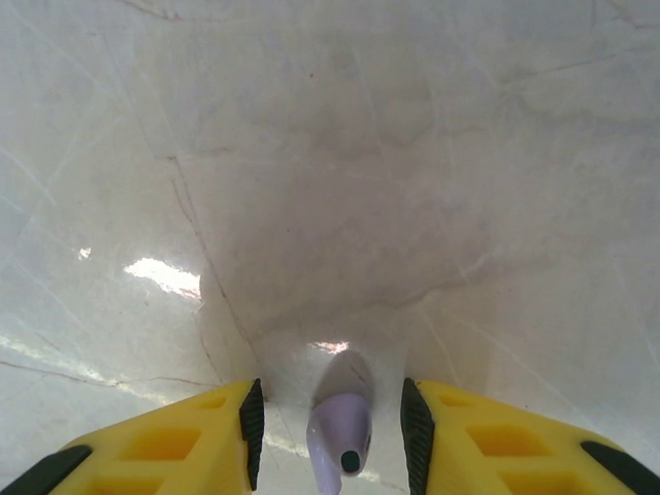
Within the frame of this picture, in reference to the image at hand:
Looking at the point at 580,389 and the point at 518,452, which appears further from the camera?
the point at 580,389

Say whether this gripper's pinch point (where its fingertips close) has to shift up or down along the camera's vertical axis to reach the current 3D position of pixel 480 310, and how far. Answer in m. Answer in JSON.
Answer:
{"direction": "up", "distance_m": 0.022}

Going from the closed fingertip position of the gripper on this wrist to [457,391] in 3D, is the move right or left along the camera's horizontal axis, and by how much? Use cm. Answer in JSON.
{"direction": "right", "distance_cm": 2.5}

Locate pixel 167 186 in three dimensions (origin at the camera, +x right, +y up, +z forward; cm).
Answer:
(-3.1, 1.2, 7.8)

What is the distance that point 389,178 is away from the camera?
2.97 inches

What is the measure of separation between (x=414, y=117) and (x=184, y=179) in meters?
0.04

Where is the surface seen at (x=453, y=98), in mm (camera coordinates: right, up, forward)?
(22, 26, 70)

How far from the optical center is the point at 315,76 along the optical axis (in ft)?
0.23

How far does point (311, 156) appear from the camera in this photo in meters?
0.07

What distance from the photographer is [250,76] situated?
70 mm

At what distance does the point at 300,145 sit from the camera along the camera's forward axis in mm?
74

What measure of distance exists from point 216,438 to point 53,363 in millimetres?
58

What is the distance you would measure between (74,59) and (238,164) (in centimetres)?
3.4

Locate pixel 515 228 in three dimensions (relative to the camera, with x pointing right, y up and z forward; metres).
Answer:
(0.036, 0.004, 0.077)

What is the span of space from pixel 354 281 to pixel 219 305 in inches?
1.17

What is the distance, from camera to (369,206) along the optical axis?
7.8cm

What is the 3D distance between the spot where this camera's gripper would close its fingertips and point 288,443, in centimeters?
1.9

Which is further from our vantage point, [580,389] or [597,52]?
[580,389]

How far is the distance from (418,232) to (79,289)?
74 mm

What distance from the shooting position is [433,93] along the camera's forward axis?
0.07 m

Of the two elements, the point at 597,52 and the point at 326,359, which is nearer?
the point at 597,52

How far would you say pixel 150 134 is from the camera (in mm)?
75

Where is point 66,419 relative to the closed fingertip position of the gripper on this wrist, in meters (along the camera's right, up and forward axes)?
(-0.068, -0.009, 0.010)

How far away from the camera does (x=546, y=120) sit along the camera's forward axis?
0.07 m

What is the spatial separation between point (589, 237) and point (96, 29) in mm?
97
